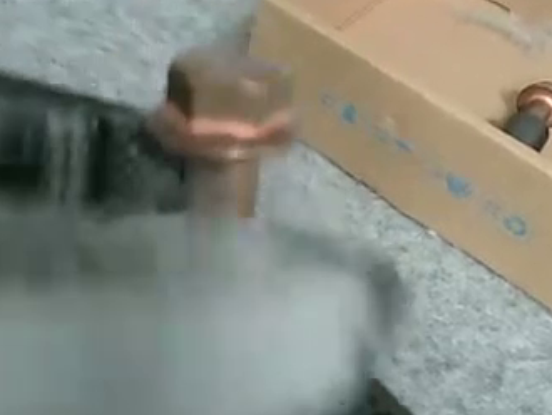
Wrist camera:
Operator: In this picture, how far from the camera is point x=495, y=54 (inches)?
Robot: 13.3
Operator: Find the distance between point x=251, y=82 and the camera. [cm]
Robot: 8.7
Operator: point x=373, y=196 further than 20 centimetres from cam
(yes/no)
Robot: yes
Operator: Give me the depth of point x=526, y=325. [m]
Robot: 0.246
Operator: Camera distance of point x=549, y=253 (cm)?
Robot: 23.7
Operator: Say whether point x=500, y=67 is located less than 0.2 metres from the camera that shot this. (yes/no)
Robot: no
